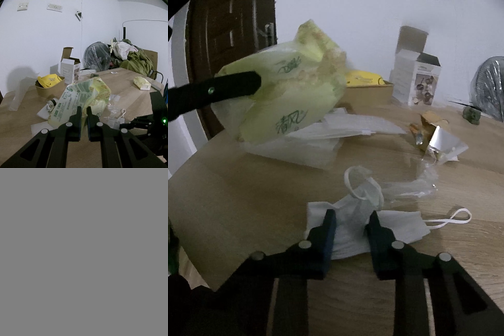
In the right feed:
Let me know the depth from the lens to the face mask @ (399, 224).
About 11.4 cm.
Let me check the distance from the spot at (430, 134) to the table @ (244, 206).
About 23.8 cm.
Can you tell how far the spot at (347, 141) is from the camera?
About 23.7 cm.
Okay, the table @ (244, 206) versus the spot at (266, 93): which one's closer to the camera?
The spot at (266, 93).
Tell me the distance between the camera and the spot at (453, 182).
About 15.0 cm.
